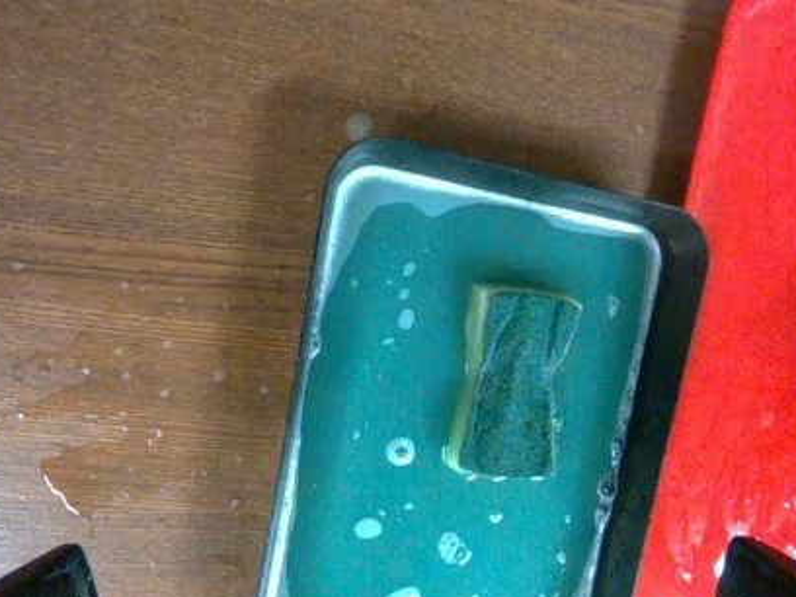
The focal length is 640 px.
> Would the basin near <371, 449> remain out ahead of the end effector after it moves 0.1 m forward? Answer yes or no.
Yes
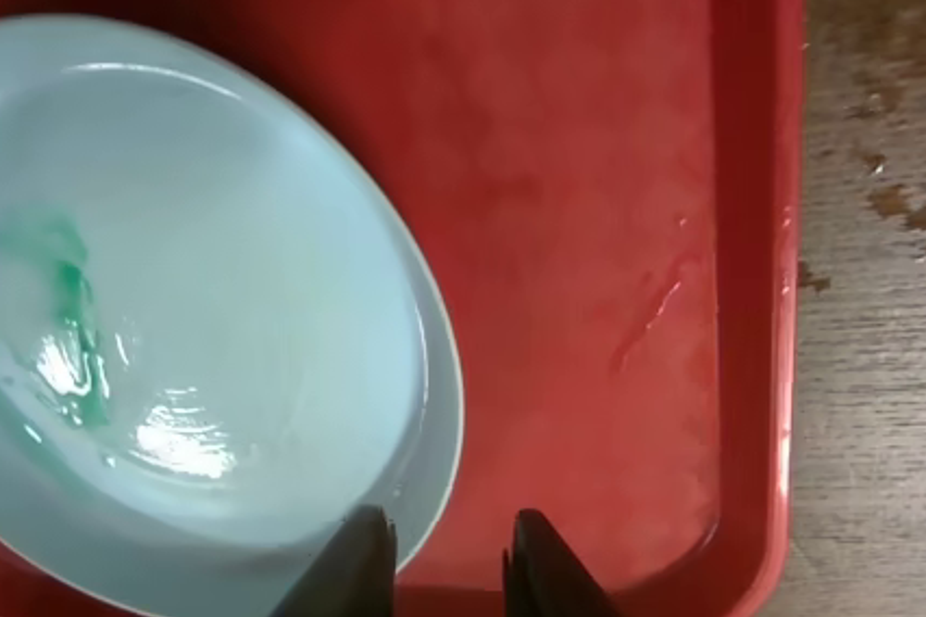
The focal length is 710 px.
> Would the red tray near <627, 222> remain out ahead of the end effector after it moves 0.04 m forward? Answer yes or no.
Yes
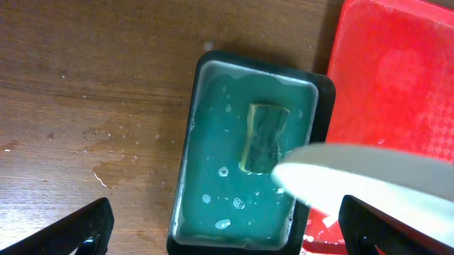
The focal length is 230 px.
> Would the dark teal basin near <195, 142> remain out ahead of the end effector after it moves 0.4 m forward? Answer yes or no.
No
